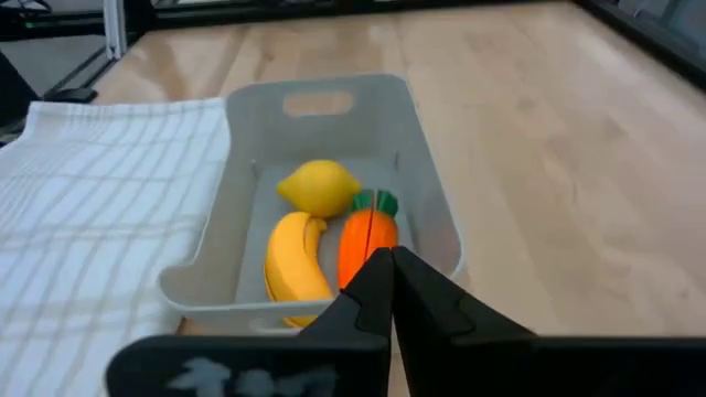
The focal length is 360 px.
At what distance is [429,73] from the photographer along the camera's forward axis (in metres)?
0.427

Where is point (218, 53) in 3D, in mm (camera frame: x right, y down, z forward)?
(-192, -206, 502)

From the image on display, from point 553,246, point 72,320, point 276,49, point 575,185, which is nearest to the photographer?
point 72,320

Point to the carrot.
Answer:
(370, 245)

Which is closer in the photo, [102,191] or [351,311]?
[351,311]

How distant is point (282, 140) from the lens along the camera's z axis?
0.935ft

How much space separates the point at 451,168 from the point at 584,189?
0.336ft

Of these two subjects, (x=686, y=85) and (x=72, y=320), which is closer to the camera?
(x=72, y=320)

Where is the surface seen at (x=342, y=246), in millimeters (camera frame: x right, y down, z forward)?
(-7, 28, 209)

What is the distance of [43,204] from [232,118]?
0.538 feet

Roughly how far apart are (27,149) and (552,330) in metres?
0.452

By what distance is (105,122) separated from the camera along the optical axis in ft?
1.199

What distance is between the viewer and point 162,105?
37.5 centimetres

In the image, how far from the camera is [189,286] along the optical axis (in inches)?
6.83

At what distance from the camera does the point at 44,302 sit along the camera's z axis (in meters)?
0.210

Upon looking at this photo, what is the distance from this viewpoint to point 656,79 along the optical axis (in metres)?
0.388

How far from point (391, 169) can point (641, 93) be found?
0.296 meters

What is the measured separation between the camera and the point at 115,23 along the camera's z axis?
51.2cm
